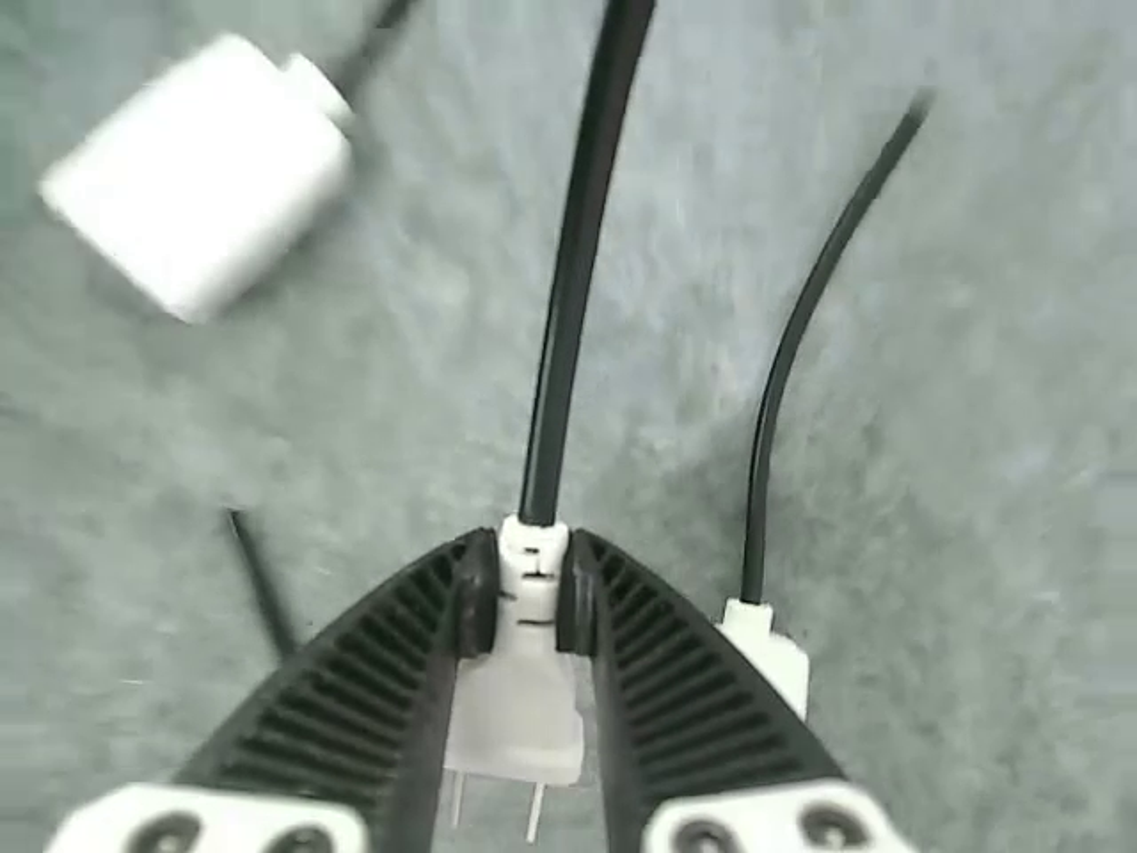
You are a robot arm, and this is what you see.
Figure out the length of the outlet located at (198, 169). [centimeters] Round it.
6 centimeters

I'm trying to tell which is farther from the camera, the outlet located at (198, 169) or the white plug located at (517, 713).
the outlet

